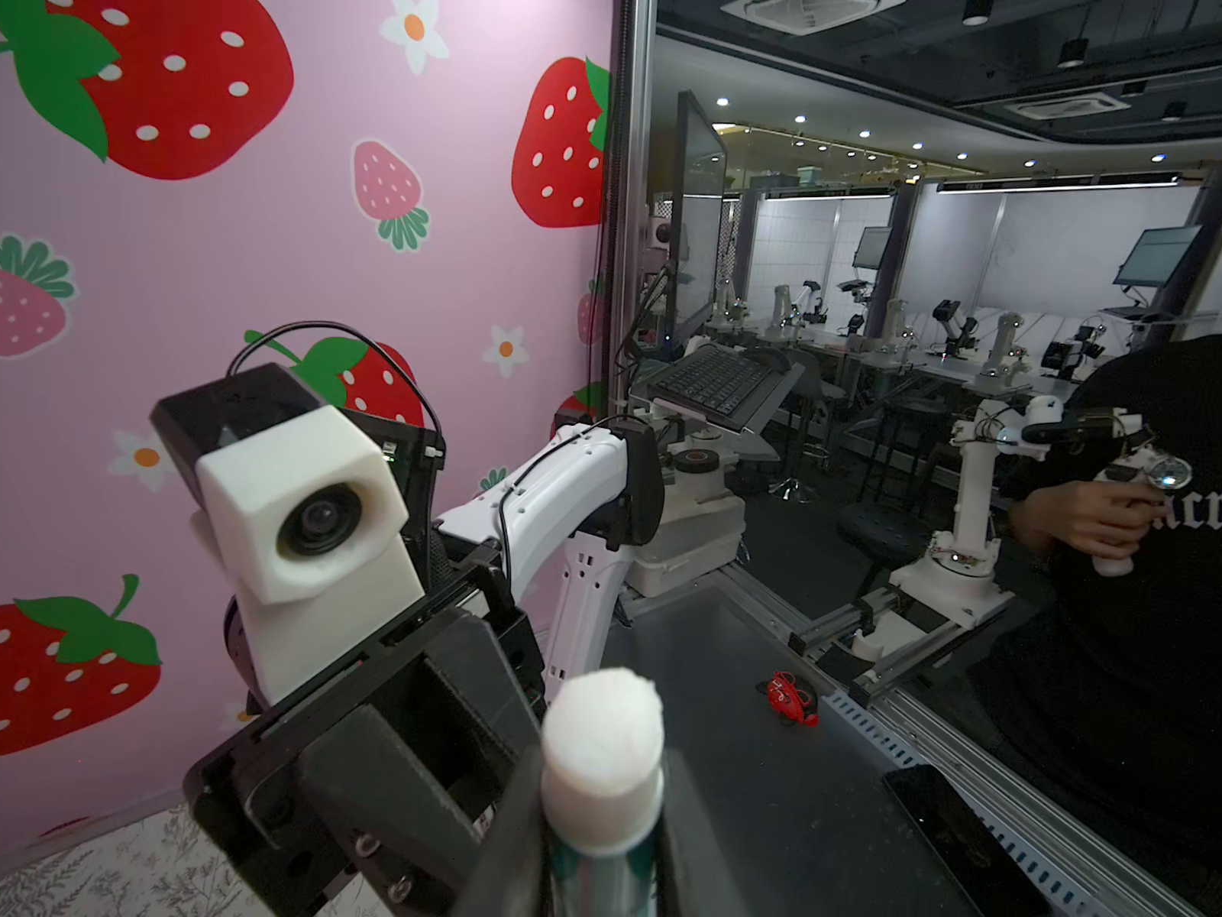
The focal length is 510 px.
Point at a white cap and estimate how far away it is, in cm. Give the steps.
Location: (619, 810)
Edge pixels: (543, 761), (661, 763)
Span in pixels = √((661 − 543)² + (763 − 761)²) = 118 px
True span ≈ 1.6 cm
Distance = focal length × true span / span in pixels = 510 × 1.6 / 118 = 6.9 cm
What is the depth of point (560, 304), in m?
0.653
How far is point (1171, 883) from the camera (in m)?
0.560
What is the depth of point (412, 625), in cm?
17.8
